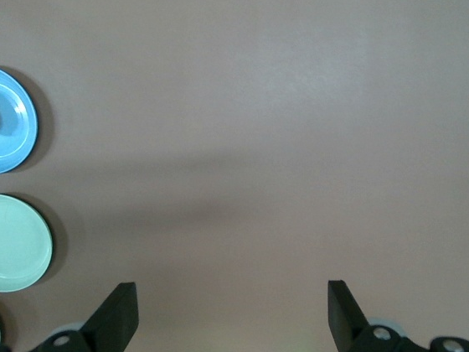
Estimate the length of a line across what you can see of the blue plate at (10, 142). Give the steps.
Physical span ≈ 16.6 cm
Edge pixels: (11, 76), (11, 168)
Apparent span = 168 − 76 = 92 px
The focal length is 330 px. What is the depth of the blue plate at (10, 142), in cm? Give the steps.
Depth = focal length × physical span ÷ apparent span = 330 × 16.6 ÷ 92 = 59.5 cm
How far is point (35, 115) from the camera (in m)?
0.58
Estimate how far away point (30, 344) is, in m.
0.69
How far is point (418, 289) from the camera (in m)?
0.67
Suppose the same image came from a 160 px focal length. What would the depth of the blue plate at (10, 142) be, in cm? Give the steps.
Depth = focal length × physical span ÷ apparent span = 160 × 16.6 ÷ 92 = 28.9 cm
